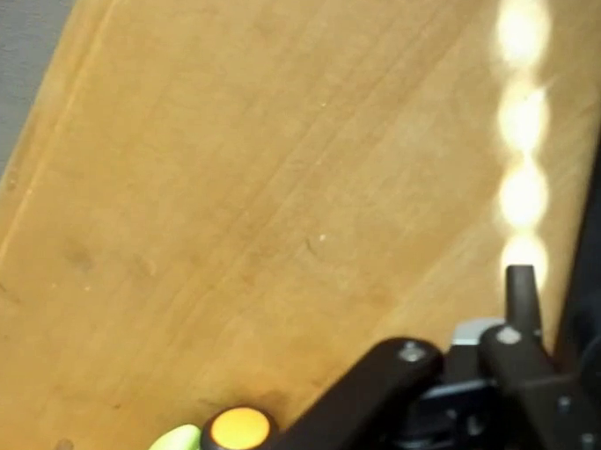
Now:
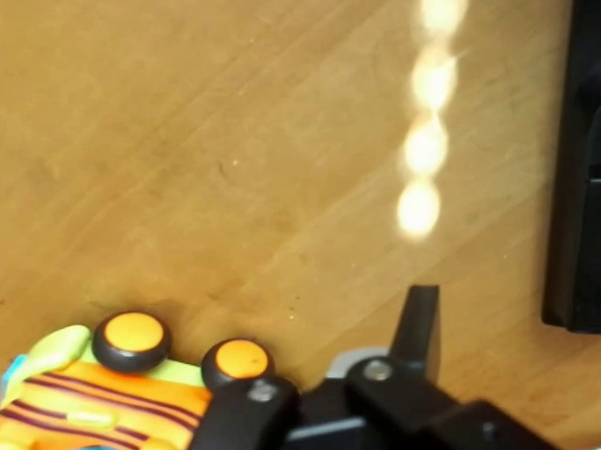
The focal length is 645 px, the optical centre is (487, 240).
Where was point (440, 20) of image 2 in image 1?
[520, 49]
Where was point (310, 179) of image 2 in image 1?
[401, 246]
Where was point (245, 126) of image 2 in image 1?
[328, 196]
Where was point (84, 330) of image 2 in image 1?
[193, 429]
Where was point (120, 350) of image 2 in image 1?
[227, 449]
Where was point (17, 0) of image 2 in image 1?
[99, 100]
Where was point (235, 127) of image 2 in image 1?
[317, 198]
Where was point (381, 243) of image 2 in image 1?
[486, 309]
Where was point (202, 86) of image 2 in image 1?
[280, 160]
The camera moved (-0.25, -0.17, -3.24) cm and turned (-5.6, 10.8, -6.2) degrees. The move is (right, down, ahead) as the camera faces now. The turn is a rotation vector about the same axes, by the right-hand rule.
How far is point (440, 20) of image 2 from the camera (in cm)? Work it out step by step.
In image 1: (520, 49)
Lens distortion: small
Without the rotation = (520, 49) rotated by (5.6, -10.8, 6.2) degrees = (422, -25)
Parallax in y = -25 - 20 = -45 px
Pixels from centre = -25 - 240 = -265 px
Depth = (focal length * move down - pixels from centre * move ahead) / parallax = (645 * (-0.17) - (-265) * (-3.24)) / (-45) = (-109.65 - 858.6) / (-45) = -968.25 / (-45) = 21.5 cm
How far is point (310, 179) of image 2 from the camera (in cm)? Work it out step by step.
In image 1: (401, 246)
Lens distortion: small
Without the rotation = (401, 246) rotated by (5.6, -10.8, 6.2) degrees = (275, 165)
Parallax in x = 275 - 310 = -35 px
Pixels from centre = 275 - 487 = -212 px
Depth = (focal length * move right - pixels from centre * move ahead) / parallax = (645 * (-0.25) - (-212) * (-3.24)) / (-35) = (-161.25 - 686.88) / (-35) = -848.13 / (-35) = 24.2 cm
